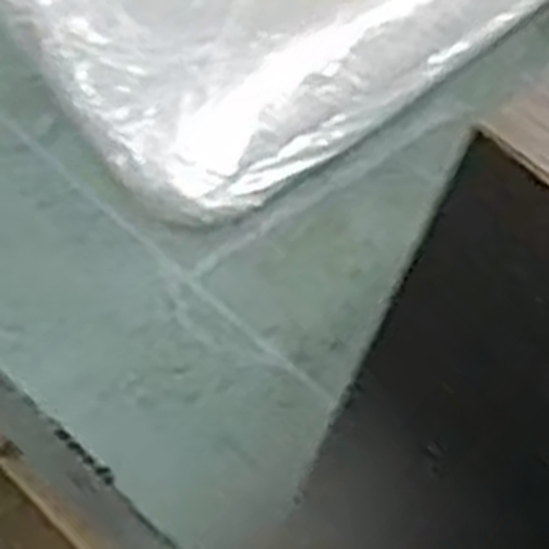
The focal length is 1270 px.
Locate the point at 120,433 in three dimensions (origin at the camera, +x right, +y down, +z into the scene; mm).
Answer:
(-48, 49, 410)

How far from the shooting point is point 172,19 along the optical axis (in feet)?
1.478

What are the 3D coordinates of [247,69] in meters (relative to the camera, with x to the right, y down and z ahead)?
(-0.010, -0.071, 0.439)

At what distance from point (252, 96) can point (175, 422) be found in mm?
114

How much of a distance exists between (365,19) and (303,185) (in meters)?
0.065

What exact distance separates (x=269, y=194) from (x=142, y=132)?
0.048 metres

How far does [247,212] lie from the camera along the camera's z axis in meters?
0.437

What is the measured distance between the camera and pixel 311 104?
1.448 feet

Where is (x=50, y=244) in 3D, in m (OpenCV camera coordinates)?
(-0.078, -0.011, 0.453)

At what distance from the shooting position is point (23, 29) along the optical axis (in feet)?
1.546

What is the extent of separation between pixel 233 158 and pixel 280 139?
1.8cm

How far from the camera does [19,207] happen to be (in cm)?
46.2

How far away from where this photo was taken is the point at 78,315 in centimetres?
43.6

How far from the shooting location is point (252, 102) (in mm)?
438

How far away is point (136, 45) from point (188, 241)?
2.91 inches

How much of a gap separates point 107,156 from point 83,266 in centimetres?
3.9

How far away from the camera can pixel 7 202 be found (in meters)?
0.464

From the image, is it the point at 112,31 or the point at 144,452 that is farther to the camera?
the point at 112,31

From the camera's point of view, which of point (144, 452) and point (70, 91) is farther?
point (70, 91)

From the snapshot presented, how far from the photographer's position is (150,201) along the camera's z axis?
1.424 ft
